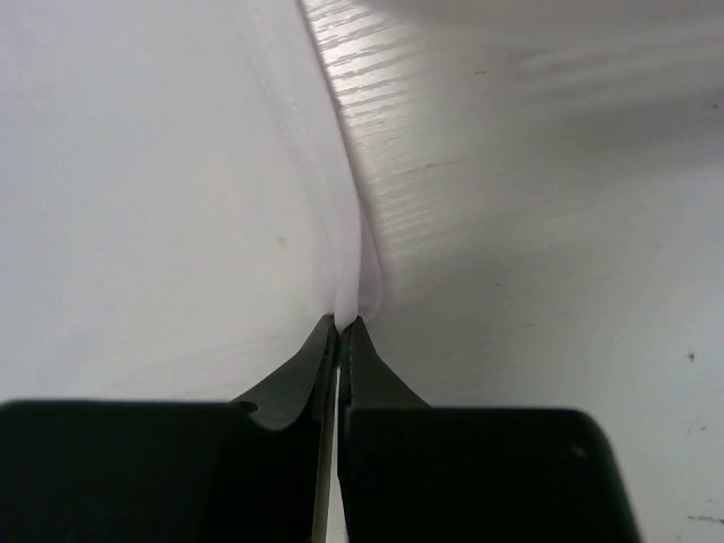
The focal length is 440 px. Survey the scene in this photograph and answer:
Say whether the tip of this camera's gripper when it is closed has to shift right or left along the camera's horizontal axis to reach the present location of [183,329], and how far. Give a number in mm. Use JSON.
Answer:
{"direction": "left", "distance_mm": 59}

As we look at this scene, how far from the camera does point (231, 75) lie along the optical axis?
5.08 inches

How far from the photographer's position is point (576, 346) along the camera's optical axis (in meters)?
0.14

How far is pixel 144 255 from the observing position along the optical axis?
0.503ft

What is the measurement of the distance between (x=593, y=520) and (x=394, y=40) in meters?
0.12

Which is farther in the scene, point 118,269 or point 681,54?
point 118,269

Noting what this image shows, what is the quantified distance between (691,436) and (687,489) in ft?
0.07

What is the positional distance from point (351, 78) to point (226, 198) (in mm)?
54

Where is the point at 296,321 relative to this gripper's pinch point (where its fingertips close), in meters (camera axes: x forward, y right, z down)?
(0.003, -0.016, -0.002)

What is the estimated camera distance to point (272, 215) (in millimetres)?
142

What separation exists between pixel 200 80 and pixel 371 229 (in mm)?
67

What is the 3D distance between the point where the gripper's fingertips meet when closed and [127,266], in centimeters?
8.0

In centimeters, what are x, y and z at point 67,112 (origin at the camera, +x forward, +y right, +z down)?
(14.1, -9.5, -5.3)

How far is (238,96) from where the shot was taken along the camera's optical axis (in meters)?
0.13

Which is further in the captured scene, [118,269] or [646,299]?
[118,269]

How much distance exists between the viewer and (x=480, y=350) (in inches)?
5.73

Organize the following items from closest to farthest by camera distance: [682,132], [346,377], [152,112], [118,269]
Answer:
[346,377]
[682,132]
[152,112]
[118,269]

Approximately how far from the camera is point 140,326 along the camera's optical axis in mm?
163

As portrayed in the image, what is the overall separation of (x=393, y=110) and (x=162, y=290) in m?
0.10

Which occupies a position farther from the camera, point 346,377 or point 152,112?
point 152,112

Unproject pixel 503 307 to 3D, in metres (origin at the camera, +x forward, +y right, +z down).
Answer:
(0.140, 0.045, 0.009)

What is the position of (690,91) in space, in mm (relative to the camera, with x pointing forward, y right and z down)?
(113, 85, -48)

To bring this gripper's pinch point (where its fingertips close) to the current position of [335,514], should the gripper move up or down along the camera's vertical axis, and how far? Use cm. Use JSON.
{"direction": "down", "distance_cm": 2.0}

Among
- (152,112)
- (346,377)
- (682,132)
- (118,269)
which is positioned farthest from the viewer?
(118,269)

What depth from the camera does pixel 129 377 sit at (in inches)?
6.79

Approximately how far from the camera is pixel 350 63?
0.12m

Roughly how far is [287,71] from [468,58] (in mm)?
51
